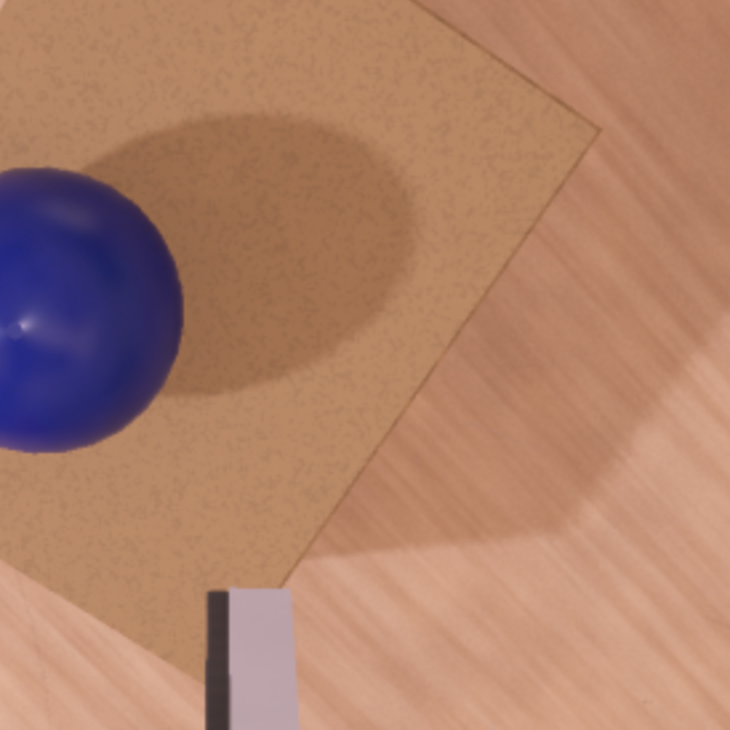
The camera sees the box near (270,203) at a depth of 21.2 cm.
The estimated depth of the ball near (41,310) from the camera is 17.0 cm.
The range from the camera to the spot at (11,718) is 29.7 cm.
